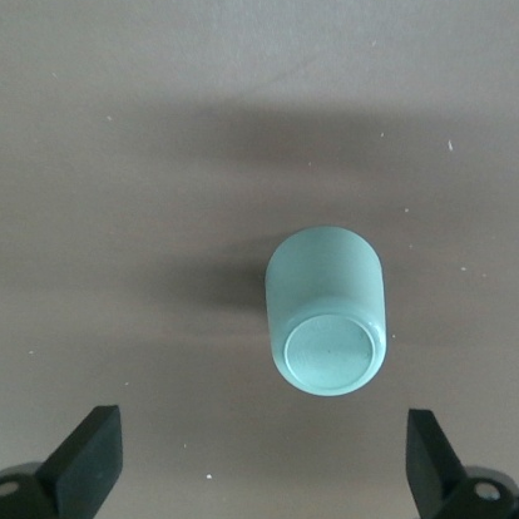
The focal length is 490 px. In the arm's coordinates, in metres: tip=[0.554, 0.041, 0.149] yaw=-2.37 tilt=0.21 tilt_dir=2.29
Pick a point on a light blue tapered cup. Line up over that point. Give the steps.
Light blue tapered cup: at (325, 288)
Where the gripper would land: (279, 313)
Gap right in the image ≈ 0.022 m
Gap up in the image ≈ 0.010 m
Image right, in the arm's axes = (cos(yaw), sin(yaw)) = (cos(-2.37), sin(-2.37)) = (-0.717, -0.697)
Image up, in the arm's axes = (-sin(yaw), cos(yaw)) = (0.697, -0.717)
Move = gap right × image right + gap up × image up = 0.022 × (-0.717, -0.697) + 0.010 × (0.697, -0.717) = (-0.009, -0.023) m
Goal = tip + move = (0.554, 0.041) + (-0.009, -0.023) = (0.545, 0.018) m
Distance to move = √((-0.009)² + (-0.023)²) = 0.025 m
Lined up before the move (within 0.02 m)? 0.025 ≥ 0.02, so no
